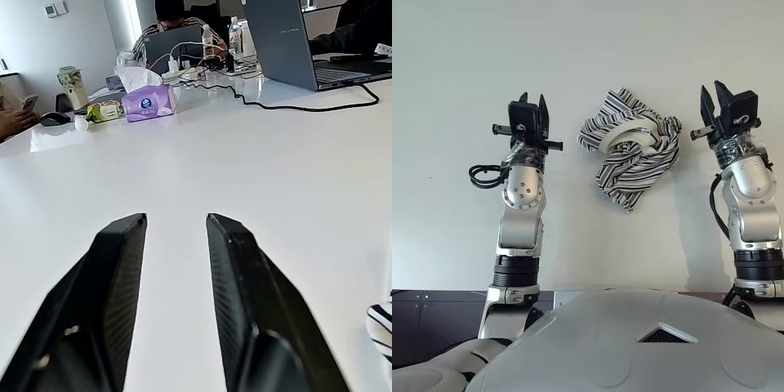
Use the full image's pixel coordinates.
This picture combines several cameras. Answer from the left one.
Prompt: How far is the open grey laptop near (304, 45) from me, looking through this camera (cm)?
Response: ~54.9 cm

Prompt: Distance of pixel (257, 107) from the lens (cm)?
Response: ~56.5 cm

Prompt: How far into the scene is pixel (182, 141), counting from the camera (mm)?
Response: ~466 mm

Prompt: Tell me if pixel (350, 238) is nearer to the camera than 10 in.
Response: Yes

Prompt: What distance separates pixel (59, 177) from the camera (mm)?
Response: ~419 mm

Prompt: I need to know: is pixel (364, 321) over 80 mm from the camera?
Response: Yes

